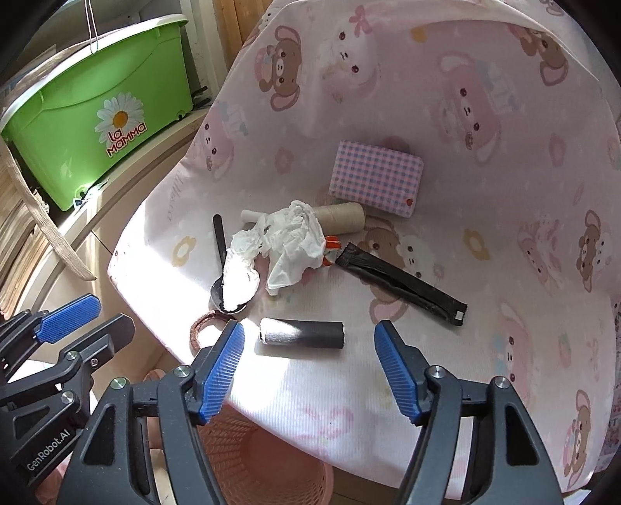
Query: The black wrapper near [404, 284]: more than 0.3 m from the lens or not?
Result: No.
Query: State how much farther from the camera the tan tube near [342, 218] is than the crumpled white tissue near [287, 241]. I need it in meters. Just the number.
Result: 0.031
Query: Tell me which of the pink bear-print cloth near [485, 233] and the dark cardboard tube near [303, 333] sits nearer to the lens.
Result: dark cardboard tube
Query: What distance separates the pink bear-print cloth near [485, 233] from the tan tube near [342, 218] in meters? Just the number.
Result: 0.140
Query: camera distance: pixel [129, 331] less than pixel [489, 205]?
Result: Yes.
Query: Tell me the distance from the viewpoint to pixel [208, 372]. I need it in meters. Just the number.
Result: 0.077
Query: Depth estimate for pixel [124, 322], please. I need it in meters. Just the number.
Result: 0.103
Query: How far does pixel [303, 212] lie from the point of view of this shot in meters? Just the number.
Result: 0.153
